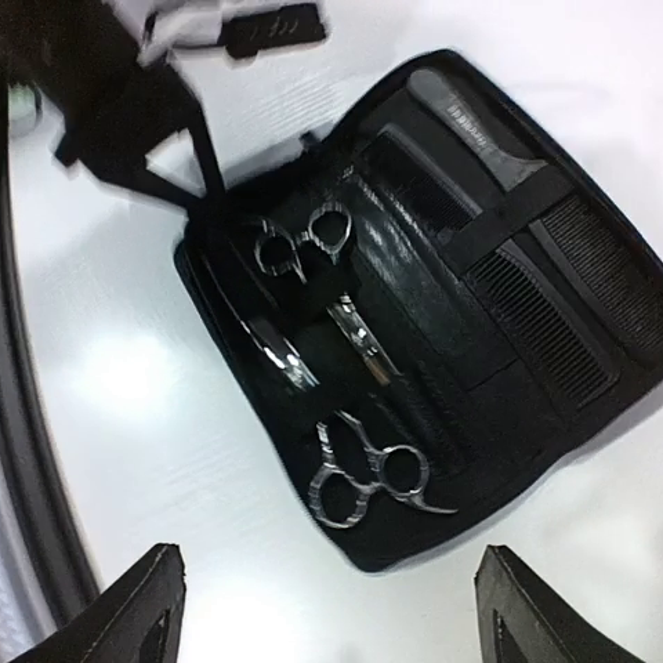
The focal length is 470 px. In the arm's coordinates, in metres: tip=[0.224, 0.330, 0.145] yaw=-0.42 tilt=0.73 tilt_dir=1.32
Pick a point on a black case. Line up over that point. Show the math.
Black case: pixel (529, 318)
Spot straight below the gripper: (372, 512)
Error right in the picture ≈ 0.078 m
Error up in the picture ≈ 0.088 m
Picture right, in the arm's axes = (cos(yaw), sin(yaw)) = (cos(-0.42), sin(-0.42)) = (0.913, -0.408)
Picture up, in the arm's axes = (-sin(yaw), cos(yaw)) = (0.408, 0.913)
Move = error right · picture right + error up · picture up = 0.078 · (0.913, -0.408) + 0.088 · (0.408, 0.913) = (0.107, 0.049) m
Goal = tip + move = (0.224, 0.330) + (0.107, 0.049) = (0.331, 0.379) m
Length of the move = √(0.107² + 0.049²) = 0.118 m
Lined up already (within 0.02 m)? 0.118 ≥ 0.02, so no
